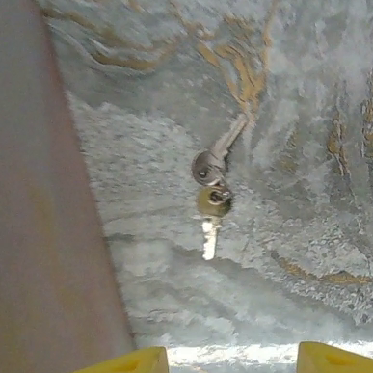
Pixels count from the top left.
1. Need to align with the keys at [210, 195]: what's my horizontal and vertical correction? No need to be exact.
Left 1 cm, then up 2 cm
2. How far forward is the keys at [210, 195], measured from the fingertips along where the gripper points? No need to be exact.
7 cm
